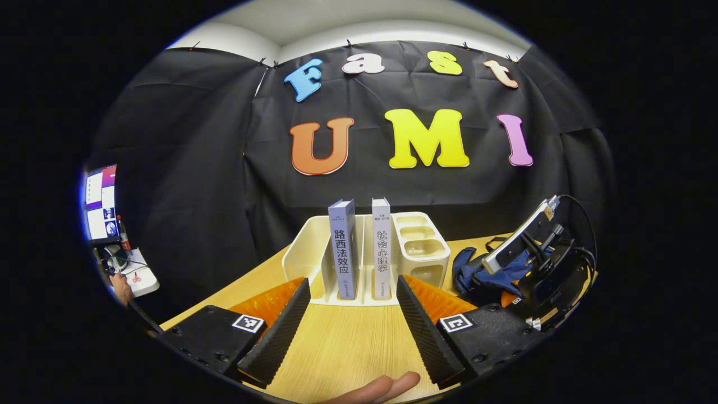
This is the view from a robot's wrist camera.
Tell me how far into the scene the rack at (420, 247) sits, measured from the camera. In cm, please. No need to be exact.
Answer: 36 cm
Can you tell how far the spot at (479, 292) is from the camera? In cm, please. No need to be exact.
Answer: 27 cm
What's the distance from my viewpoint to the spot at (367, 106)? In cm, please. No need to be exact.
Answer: 70 cm
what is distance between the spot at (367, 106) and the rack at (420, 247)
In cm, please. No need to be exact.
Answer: 71 cm
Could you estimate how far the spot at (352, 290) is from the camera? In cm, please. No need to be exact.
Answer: 33 cm
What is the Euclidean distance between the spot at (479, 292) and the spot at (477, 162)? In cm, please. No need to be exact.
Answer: 58 cm
